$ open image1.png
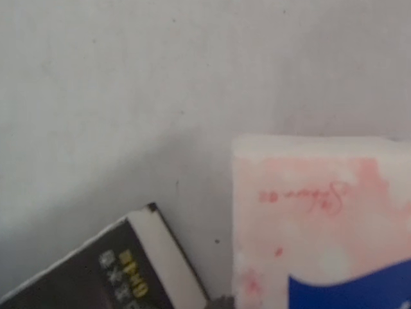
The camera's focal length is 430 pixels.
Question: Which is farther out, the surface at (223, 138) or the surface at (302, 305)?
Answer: surface at (223, 138)

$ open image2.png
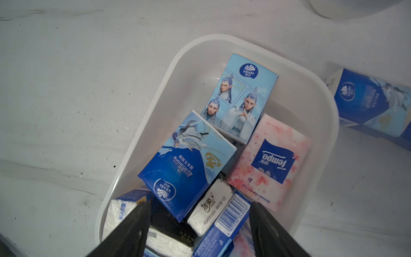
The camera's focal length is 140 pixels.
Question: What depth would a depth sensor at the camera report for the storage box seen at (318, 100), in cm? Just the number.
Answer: 13.4

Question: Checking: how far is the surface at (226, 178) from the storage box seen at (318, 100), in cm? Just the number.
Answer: 11.2

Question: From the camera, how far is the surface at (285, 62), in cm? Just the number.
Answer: 13.4

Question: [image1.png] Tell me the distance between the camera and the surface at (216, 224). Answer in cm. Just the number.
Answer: 12.8

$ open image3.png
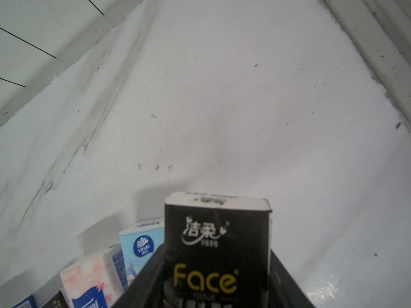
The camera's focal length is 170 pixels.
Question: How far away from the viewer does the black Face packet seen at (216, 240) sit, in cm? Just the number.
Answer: 6.8

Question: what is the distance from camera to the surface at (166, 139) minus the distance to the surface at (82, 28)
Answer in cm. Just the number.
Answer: -3.4

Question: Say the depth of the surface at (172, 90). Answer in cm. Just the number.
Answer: 16.2

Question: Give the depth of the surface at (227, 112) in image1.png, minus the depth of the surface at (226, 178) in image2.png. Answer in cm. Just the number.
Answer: -2.5

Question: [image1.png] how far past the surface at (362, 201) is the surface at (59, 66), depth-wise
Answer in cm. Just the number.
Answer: 5.5

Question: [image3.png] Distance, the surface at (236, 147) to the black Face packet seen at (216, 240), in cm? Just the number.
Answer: 9.0

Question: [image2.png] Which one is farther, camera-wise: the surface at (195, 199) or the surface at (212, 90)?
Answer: surface at (212, 90)

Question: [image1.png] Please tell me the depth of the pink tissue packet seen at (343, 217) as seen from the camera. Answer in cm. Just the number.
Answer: 8.0

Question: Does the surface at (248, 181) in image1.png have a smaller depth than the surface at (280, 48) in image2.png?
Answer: yes

